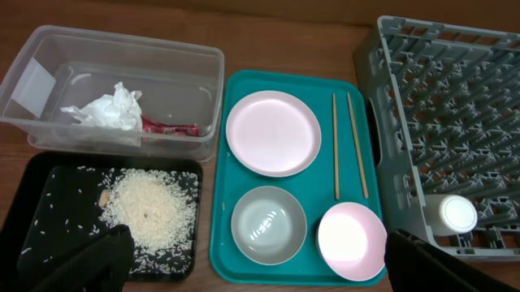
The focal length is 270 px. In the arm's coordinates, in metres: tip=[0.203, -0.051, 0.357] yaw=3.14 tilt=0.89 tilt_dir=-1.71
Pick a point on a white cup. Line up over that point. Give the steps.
White cup: pixel (450, 212)
Going straight down, the gripper lands at: (222, 259)
Offset right in the picture ≈ 0.336 m
Offset up in the picture ≈ 0.068 m
Picture right, in the arm's axes = (cos(yaw), sin(yaw)) = (cos(3.14), sin(3.14)) = (-1.000, 0.002)
Picture up, in the arm's axes = (-sin(yaw), cos(yaw)) = (-0.002, -1.000)
Move = offset right × picture right + offset up × picture up = 0.336 × (-1.000, 0.002) + 0.068 × (-0.002, -1.000) = (-0.336, -0.067) m
Target = tip + move = (0.203, -0.051) + (-0.336, -0.067) = (-0.133, -0.118) m
Distance to move = √((-0.336)² + (-0.067)²) = 0.343 m
Lined up before moving (within 0.02 m)? 0.343 ≥ 0.02, so no
